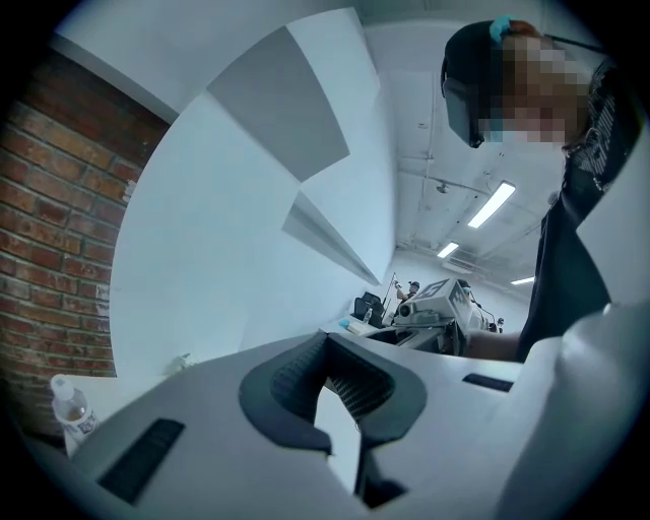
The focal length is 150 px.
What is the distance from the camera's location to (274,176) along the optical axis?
44.1 centimetres

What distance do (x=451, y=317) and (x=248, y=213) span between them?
1.676 ft

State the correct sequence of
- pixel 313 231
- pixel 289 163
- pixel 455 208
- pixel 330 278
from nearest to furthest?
pixel 289 163, pixel 313 231, pixel 330 278, pixel 455 208

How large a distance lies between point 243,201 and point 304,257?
54.3 centimetres

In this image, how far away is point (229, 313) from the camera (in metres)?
0.412

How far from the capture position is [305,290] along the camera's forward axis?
974 millimetres

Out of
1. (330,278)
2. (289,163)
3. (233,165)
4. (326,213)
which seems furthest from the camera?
(330,278)

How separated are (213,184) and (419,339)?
50.8 cm

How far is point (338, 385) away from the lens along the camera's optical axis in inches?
3.40

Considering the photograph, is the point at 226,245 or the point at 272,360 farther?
the point at 226,245

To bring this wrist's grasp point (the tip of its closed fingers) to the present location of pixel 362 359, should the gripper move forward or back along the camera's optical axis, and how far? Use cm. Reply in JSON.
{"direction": "back", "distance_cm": 4.1}

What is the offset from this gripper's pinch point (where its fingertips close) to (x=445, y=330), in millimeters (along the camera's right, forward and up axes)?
(154, 57, -41)

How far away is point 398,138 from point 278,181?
2.112m

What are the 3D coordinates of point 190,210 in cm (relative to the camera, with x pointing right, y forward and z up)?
(-31.2, 27.5, 11.7)

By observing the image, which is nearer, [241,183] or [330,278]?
[241,183]

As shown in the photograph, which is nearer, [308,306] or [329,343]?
[329,343]

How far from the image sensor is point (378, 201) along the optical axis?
1.466 m

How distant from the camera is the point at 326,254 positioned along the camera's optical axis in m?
1.133

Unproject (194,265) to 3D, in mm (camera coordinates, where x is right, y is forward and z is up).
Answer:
(-322, 308, -11)

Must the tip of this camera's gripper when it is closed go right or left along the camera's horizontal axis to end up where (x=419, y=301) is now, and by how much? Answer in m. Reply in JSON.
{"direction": "right", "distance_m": 0.136}

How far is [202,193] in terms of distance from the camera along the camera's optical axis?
0.946 ft

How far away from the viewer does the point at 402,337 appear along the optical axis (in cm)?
20.7

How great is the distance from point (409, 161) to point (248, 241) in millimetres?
2546

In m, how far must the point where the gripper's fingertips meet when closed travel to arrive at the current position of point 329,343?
0.015

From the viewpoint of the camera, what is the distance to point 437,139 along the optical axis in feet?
4.660

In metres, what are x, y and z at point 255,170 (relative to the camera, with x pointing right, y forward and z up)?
(-0.204, 0.382, 0.264)

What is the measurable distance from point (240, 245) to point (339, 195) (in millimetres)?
626
